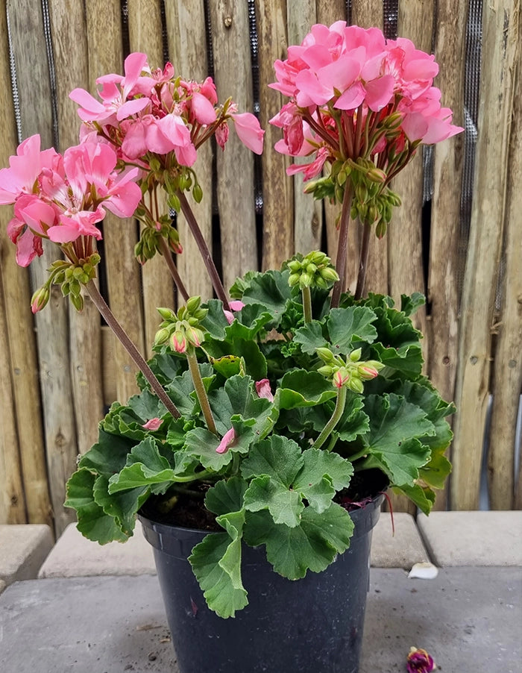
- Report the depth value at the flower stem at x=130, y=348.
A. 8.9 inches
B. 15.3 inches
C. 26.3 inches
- C
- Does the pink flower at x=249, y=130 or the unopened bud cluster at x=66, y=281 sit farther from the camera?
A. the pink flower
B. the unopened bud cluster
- A
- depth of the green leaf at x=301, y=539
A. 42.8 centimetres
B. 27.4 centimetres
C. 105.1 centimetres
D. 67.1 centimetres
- D
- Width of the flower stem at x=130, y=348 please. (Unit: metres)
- 0.006 metres.
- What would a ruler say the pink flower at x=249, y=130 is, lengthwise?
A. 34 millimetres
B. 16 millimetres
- A
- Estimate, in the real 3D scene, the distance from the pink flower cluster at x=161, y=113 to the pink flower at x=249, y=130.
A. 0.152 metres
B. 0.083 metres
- B
